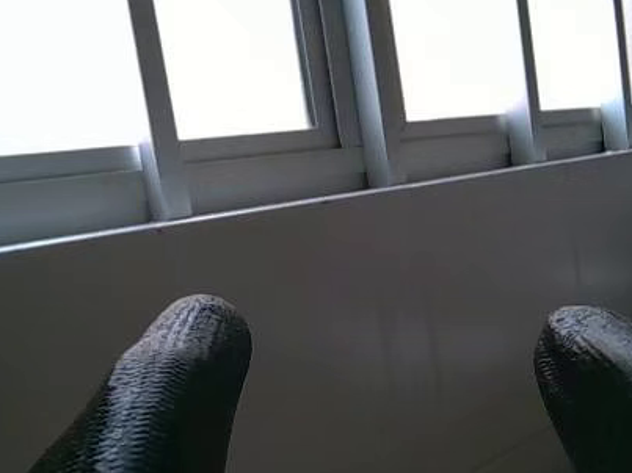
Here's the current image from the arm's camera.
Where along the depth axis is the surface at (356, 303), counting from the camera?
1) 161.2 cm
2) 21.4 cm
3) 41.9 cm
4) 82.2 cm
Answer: 3
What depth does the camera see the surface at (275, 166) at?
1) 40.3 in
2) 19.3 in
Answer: 2
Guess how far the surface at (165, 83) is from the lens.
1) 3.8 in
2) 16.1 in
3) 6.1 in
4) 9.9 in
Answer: 2
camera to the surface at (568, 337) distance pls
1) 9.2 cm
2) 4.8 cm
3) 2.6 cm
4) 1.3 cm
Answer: 1
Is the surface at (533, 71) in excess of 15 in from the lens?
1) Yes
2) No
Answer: 1
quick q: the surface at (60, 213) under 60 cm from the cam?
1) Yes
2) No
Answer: 1
